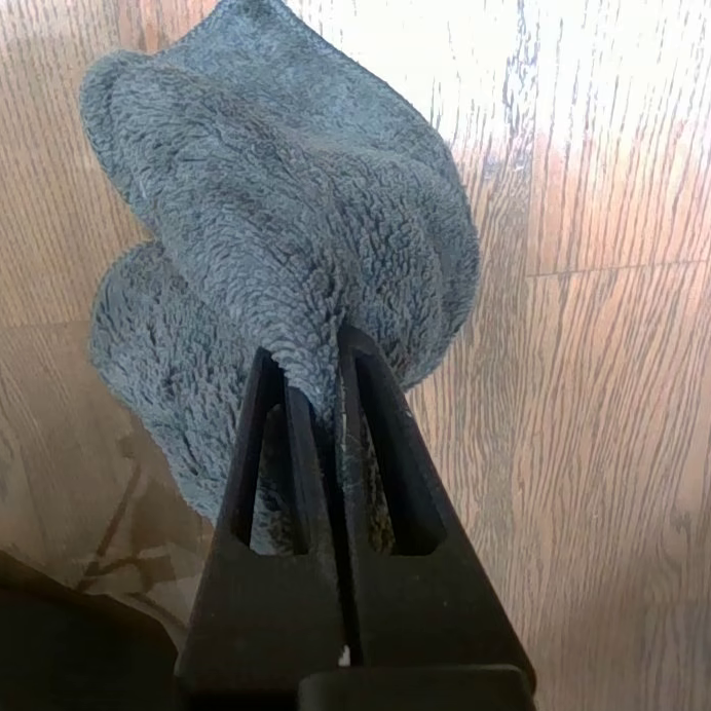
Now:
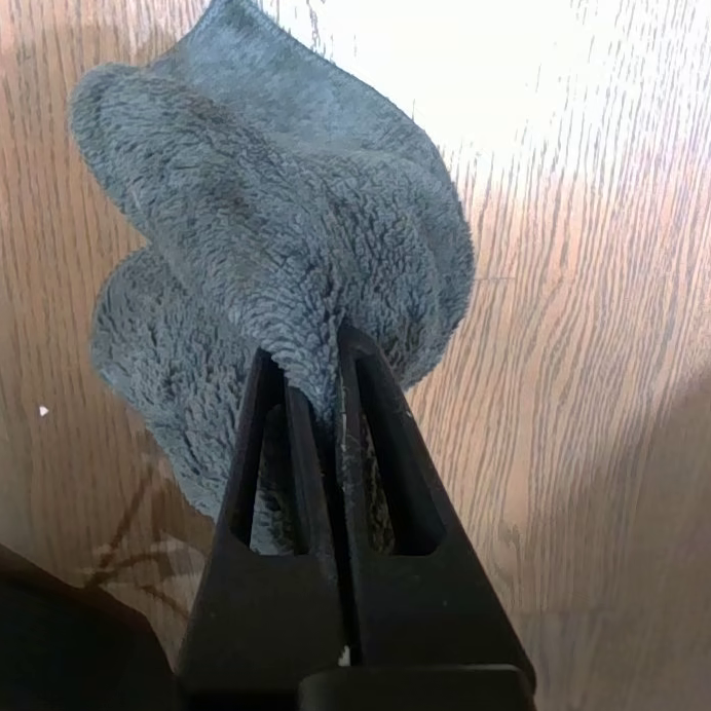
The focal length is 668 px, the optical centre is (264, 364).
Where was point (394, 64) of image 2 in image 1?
[599, 49]
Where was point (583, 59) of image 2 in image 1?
out of view
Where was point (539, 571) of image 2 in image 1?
[709, 558]
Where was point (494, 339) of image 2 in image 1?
[681, 323]
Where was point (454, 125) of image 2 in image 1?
[656, 108]
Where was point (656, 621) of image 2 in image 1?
out of view
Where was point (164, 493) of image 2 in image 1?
hidden
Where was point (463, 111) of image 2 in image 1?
[666, 93]
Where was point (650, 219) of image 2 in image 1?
out of view
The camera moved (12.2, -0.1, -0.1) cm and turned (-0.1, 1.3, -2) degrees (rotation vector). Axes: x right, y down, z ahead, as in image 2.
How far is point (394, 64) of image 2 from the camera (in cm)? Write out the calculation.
In image 1: (599, 49)
Lens distortion: small
Corrected for the turn = (599, 49) rotated by (0.1, -1.3, 2) degrees = (591, 63)
Shift in x = 591 - 394 = 197 px
Pixels from centre = 591 - 264 = 327 px
Depth = (focal length * move right - pixels from centre * move ahead) / shift = (668 * 12.2 - 327 * (-0.1)) / 197 = (8149.6 - (-32.7)) / 197 = 8182.3 / 197 = 41.5 cm
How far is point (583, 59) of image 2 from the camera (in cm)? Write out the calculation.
In image 1: out of view, so can't triangulate
Estimated depth: about 41.0 cm
